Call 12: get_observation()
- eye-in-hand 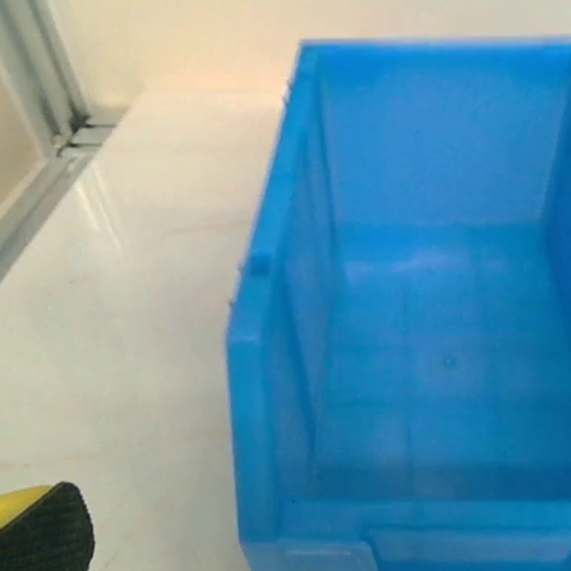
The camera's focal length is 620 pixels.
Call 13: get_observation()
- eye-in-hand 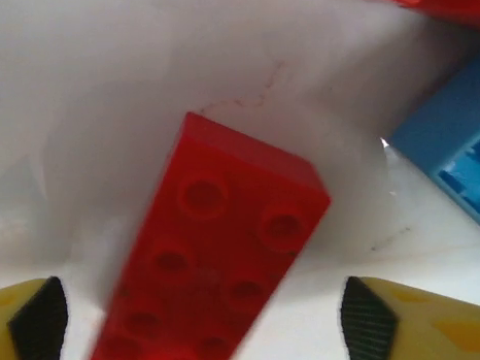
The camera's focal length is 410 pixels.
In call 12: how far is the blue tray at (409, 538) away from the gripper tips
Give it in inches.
Around 4 inches.

